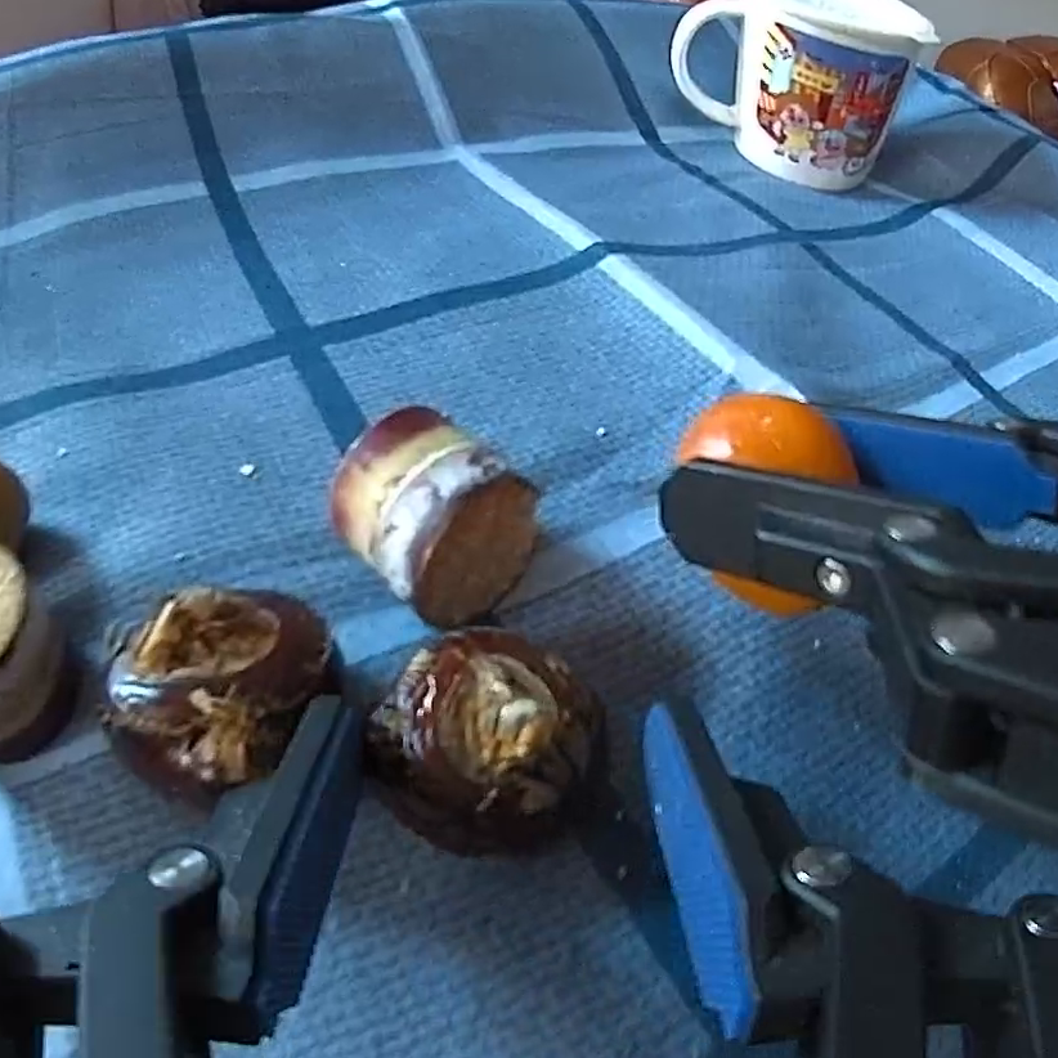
I'd like the distance from the camera to the round orange fruit. In inches, please. -> 5.1
I need the width of the dark brown shredded-topped pastry. In inches, please. -> 1.4
Estimate the distance from the camera to the dark brown shredded-topped pastry. In inches, please. -> 4.5
